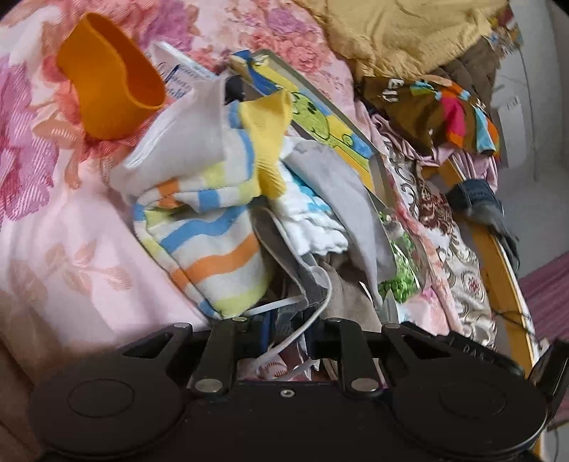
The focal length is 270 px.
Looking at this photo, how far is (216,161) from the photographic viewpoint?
11.5 centimetres

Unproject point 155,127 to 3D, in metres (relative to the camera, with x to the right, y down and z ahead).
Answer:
(-0.058, -0.052, 0.097)

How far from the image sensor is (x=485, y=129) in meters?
0.634

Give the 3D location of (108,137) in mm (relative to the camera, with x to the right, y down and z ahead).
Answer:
(-115, -69, 131)

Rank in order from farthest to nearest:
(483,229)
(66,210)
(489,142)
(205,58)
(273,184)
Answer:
(489,142) → (483,229) → (205,58) → (273,184) → (66,210)

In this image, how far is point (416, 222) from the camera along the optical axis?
497 millimetres

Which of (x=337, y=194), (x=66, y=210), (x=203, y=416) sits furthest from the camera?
(x=337, y=194)

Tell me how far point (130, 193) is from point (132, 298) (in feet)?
0.164

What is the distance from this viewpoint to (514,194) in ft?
7.206

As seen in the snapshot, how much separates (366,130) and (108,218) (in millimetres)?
672

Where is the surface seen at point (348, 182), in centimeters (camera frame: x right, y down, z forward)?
(5.5, -5.7, 23.3)

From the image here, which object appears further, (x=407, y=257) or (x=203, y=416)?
(x=407, y=257)

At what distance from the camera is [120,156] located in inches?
5.46

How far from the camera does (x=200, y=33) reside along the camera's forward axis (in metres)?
0.279

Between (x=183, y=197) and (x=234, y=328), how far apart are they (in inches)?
2.57

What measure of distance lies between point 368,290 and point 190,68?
26.8cm

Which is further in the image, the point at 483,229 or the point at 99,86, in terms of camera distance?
the point at 483,229

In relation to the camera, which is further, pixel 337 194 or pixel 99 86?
pixel 337 194

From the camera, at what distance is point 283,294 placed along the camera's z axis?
0.518 ft

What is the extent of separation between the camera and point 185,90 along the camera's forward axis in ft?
0.677

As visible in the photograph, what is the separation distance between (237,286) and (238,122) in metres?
0.106

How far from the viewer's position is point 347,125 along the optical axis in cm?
55.9

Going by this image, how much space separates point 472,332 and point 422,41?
3.115 ft
